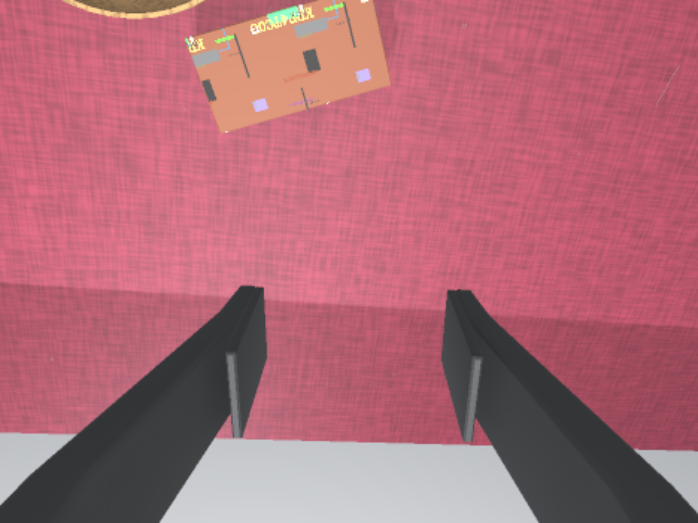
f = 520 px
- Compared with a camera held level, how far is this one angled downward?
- ~64°
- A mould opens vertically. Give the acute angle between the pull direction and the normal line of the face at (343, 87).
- ~0°
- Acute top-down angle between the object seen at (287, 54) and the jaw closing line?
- ~16°
